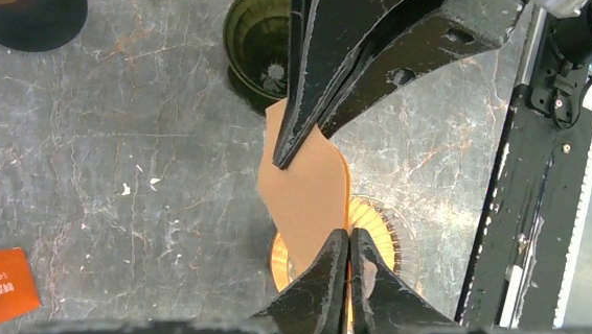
### Is the spot at [27, 316] or the spot at [451, 275] the nearer one?
spot at [27, 316]

### Which object lies further away from the lens, the spot at [303, 200] or the spot at [189, 17]?
spot at [189, 17]

### In this picture, how far from the camera is the spot at [128, 119] in m? No need to be exact. Number only.
0.44

